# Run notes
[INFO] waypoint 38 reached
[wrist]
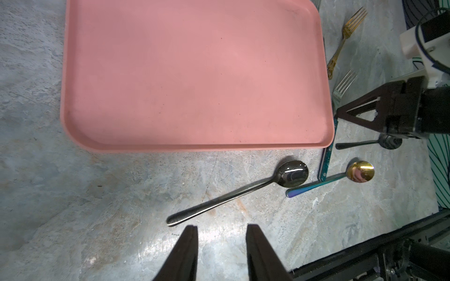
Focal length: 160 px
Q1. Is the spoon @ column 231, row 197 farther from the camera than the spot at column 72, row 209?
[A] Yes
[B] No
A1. [A]

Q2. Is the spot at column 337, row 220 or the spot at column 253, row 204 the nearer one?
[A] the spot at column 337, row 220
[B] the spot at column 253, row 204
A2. [B]

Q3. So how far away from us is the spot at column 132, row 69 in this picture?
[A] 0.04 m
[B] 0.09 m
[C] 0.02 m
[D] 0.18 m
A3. [D]

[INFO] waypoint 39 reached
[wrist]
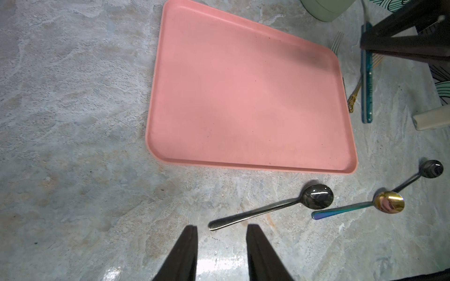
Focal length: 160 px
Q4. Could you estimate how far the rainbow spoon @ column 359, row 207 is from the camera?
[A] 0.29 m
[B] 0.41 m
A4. [A]

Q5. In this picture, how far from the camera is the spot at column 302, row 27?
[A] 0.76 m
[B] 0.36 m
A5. [B]

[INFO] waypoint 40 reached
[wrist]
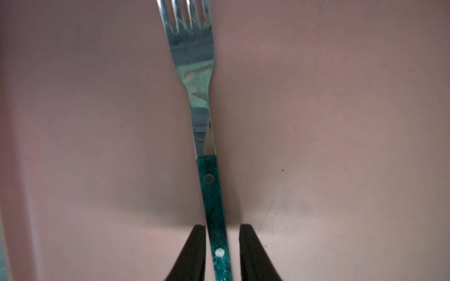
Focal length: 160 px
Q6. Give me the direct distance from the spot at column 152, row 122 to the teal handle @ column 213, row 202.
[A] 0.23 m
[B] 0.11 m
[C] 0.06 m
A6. [C]

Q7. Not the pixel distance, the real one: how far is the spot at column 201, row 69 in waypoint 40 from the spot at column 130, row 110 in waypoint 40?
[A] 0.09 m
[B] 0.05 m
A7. [B]

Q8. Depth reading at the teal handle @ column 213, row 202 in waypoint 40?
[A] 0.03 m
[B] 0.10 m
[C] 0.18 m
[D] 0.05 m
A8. [B]

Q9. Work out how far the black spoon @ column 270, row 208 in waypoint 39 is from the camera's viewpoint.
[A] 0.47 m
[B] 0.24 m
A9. [B]

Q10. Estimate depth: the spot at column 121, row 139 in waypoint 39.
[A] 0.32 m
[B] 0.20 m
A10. [B]

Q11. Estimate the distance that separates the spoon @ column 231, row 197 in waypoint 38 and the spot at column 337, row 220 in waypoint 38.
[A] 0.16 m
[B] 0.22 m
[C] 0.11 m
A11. [B]

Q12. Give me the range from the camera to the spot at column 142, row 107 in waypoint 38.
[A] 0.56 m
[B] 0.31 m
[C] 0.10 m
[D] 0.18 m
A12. [D]

